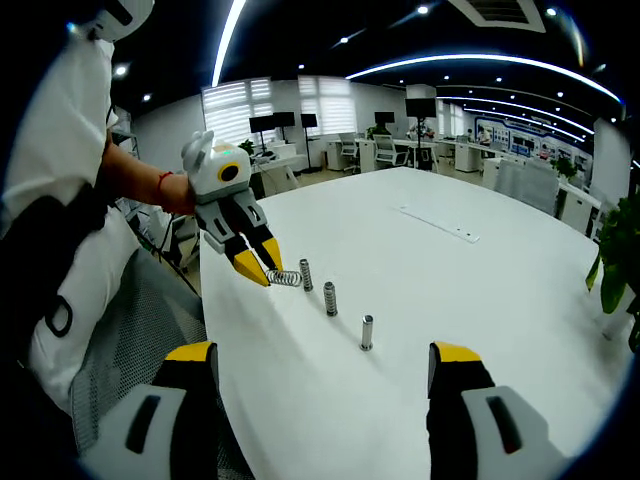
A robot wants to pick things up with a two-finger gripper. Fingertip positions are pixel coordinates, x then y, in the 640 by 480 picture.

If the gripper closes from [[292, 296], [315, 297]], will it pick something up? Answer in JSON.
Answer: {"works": false, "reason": "misses"}

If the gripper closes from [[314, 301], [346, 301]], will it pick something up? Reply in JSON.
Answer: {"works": true}

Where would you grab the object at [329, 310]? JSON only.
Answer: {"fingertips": [[317, 293], [344, 308]]}

